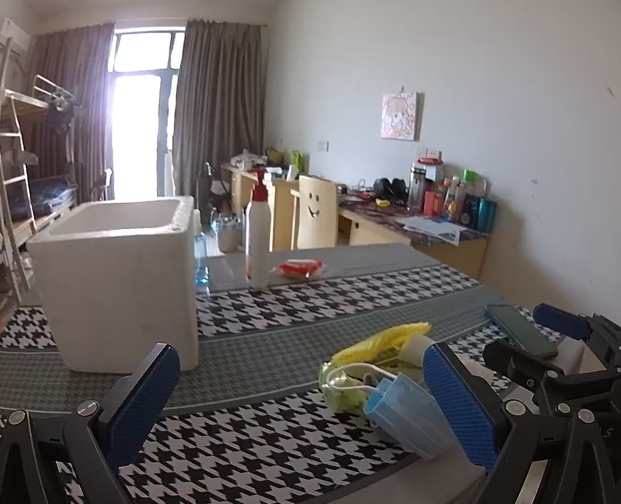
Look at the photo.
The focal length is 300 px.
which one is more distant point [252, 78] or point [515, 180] point [252, 78]
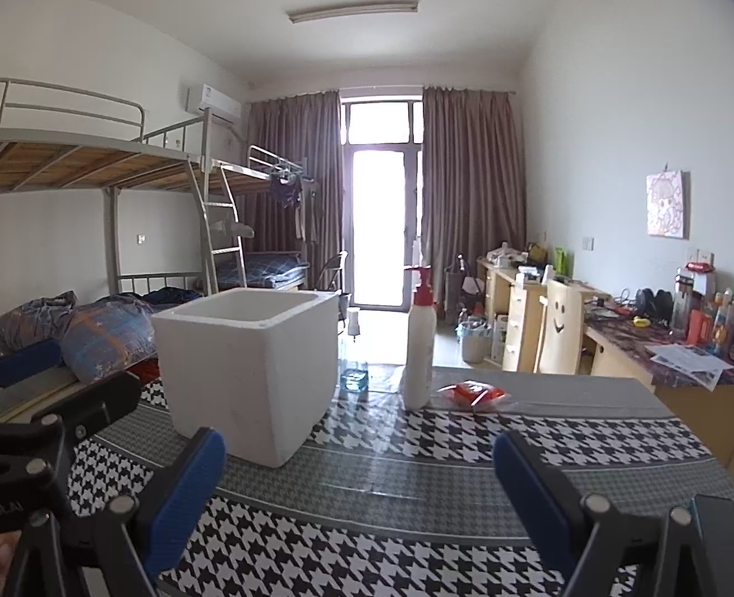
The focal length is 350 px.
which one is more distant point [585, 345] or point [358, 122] point [358, 122]
